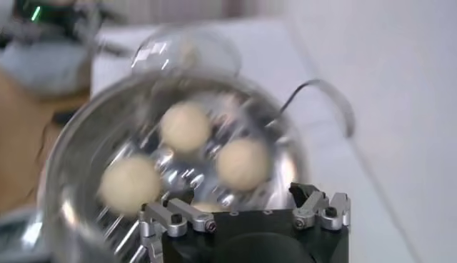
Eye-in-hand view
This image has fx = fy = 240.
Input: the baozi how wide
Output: Maybe 7.0 cm.
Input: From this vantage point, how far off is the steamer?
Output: 29.0 cm from the camera.
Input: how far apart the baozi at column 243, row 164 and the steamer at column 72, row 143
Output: Straight line: 21.5 cm.
